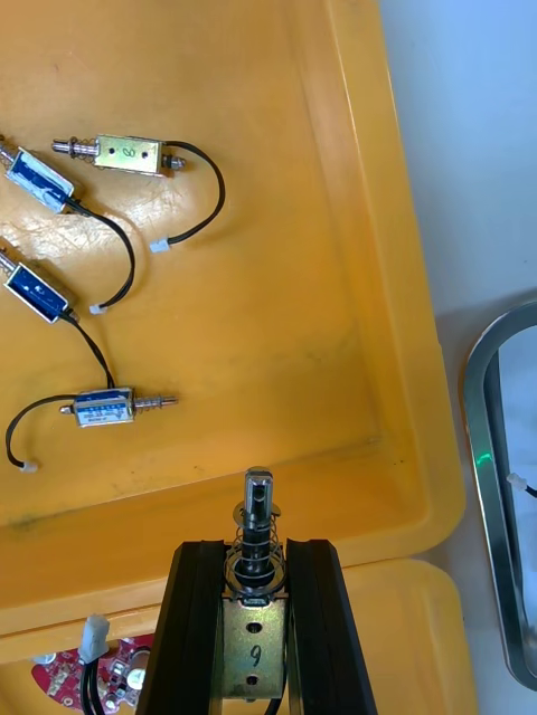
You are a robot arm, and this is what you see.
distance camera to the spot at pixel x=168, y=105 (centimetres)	20.1
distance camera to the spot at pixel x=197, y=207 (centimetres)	21.5
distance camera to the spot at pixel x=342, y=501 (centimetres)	21.7
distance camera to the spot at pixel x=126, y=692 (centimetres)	29.7
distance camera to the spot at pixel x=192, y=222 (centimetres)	21.7
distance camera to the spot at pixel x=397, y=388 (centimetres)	18.1
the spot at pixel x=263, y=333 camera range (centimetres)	23.3
